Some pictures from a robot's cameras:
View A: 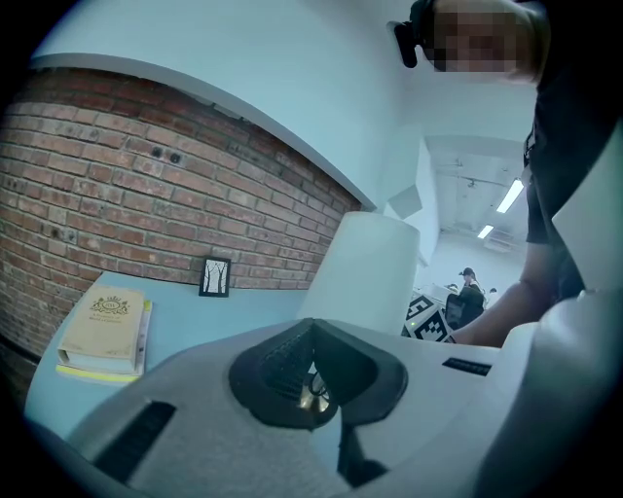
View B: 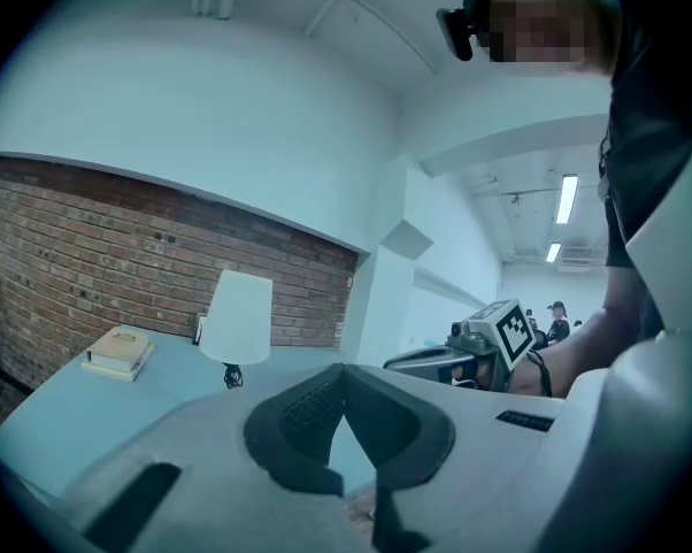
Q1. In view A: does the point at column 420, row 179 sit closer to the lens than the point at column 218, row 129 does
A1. No

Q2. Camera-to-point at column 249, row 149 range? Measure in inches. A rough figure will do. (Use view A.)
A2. Approximately 20 inches.

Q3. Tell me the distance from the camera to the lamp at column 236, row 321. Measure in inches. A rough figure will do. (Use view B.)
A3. 12 inches or so.

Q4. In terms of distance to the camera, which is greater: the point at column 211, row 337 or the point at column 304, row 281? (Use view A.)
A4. That would be the point at column 304, row 281.

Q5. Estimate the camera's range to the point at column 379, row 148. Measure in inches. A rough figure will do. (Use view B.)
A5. Maybe 45 inches.

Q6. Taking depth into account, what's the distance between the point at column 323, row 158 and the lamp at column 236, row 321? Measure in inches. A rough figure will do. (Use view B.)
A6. It comes to 39 inches.

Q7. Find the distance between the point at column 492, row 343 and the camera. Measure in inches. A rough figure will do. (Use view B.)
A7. About 6 inches from the camera.

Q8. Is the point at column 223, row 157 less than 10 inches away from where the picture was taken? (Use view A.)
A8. No

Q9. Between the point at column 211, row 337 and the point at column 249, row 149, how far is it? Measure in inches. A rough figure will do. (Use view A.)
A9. Looks like 26 inches.

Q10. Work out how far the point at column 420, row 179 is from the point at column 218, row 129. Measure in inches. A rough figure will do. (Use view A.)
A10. Somewhere around 47 inches.

